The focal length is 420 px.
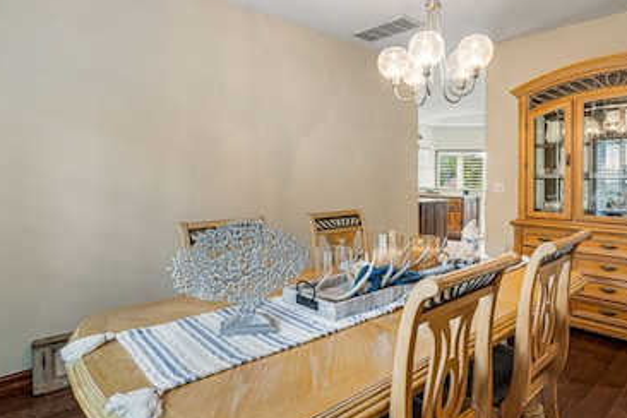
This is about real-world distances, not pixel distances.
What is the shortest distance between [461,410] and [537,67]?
3603 mm

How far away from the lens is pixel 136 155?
279cm

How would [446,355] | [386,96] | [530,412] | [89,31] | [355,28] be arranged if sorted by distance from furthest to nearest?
[386,96] > [355,28] > [89,31] > [530,412] > [446,355]

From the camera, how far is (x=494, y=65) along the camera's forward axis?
420cm

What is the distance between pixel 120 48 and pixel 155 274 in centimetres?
154

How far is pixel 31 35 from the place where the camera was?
2360 millimetres

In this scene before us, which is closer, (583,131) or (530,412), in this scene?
(530,412)

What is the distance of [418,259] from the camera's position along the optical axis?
6.63 feet

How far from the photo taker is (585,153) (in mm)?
3281

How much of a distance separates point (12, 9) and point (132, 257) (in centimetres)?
163

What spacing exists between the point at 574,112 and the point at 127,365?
3550 millimetres

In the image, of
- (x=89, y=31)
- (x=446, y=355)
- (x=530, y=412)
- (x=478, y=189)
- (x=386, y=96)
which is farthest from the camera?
(x=478, y=189)

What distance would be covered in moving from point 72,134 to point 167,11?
1.12 m

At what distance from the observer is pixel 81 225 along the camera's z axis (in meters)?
2.59

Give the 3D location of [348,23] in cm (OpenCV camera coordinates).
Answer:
(31, -169, 368)

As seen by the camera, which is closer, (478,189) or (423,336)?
(423,336)

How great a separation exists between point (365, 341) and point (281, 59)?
2902 millimetres

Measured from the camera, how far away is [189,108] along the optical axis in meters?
3.05

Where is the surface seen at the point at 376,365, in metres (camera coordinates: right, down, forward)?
(0.18, 0.44, 1.22)

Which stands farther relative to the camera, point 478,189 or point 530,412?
point 478,189

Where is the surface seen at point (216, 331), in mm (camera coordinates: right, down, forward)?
(-336, 416, 1463)

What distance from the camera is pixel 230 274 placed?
1.36 metres

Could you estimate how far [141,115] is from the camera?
2.81 meters
